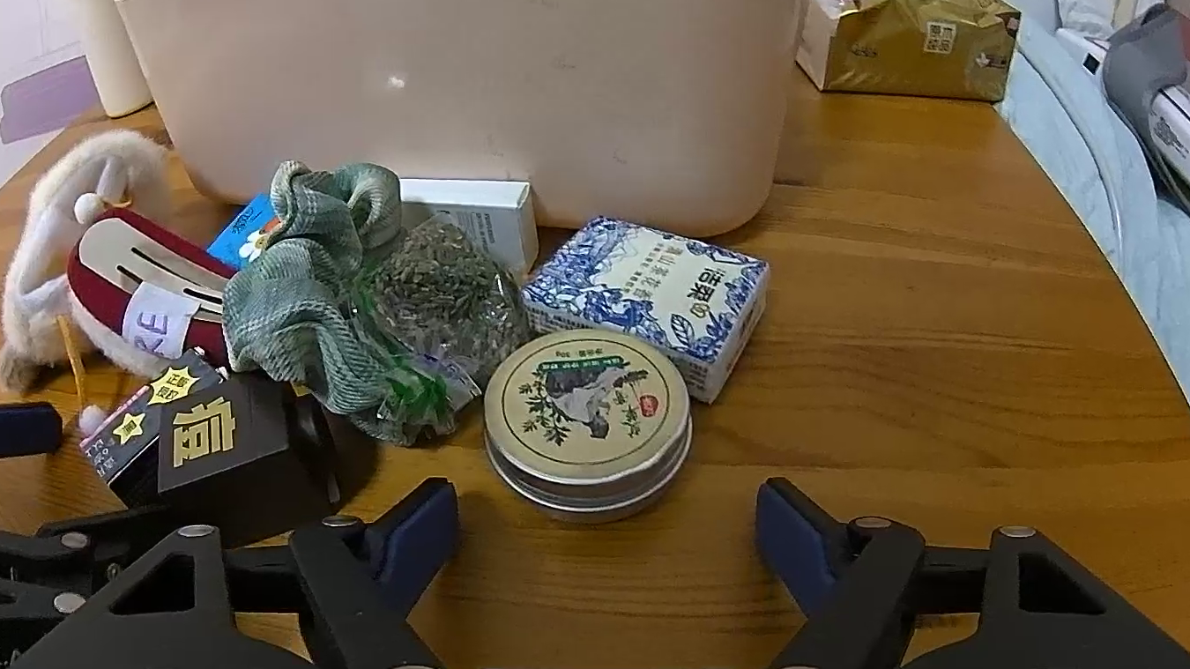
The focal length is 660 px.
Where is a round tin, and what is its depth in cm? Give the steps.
Location: (583, 413)
Endpoints: (486, 428), (690, 423)
Apparent span = sqrt((690 - 486)^2 + (428 - 423)^2) = 204 px
Physical span ≈ 5.0 cm
Distance from the camera = focal length * physical span / apparent span = 660 * 5.0 / 204 = 16.2 cm
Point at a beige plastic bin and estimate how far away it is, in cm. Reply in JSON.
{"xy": [594, 40], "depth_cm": 17.7}
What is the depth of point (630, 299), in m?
0.19
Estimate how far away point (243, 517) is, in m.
0.15
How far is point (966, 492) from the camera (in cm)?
16.4
